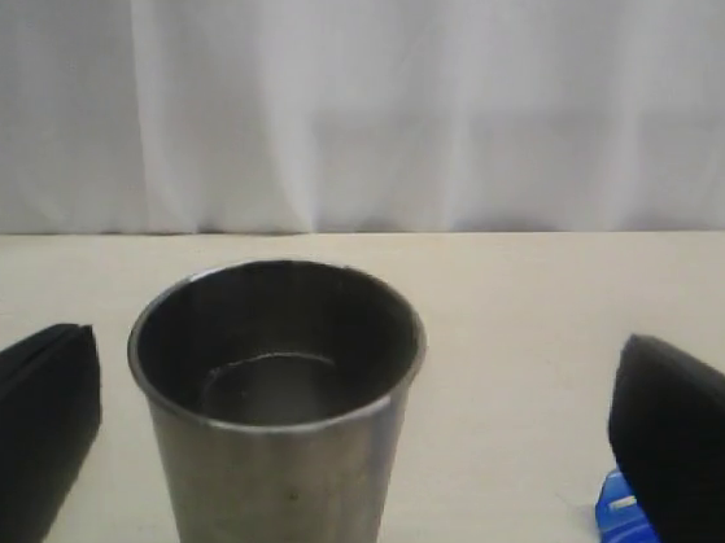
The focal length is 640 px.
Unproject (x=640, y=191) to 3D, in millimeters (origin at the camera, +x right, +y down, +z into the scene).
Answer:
(258, -75, 594)

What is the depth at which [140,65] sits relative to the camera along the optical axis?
0.48 metres

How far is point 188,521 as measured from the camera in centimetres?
19.5

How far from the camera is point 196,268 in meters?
0.50

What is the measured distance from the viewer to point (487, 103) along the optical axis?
0.54 meters

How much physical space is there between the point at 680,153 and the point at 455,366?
1.078 feet

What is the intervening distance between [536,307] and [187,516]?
0.34 metres

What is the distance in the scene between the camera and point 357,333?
0.780ft

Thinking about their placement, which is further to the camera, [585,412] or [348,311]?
[585,412]

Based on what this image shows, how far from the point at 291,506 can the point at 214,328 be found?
7.7cm

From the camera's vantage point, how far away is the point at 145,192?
1.746 feet

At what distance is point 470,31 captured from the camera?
0.50 meters

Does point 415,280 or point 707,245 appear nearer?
point 415,280

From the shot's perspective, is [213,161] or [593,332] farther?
[213,161]

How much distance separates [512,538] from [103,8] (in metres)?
0.43

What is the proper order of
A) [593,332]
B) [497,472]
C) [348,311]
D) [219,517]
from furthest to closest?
[593,332], [497,472], [348,311], [219,517]

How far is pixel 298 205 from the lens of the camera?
21.76 inches

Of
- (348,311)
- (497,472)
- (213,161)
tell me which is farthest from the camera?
(213,161)

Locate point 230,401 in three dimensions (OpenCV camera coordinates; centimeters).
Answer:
(-4.8, 4.6, 23.4)

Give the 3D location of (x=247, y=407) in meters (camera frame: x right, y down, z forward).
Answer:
(-0.041, 0.049, 0.233)

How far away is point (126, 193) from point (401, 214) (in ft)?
0.78

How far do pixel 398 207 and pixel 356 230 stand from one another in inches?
1.73

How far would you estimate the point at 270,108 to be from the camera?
509 millimetres
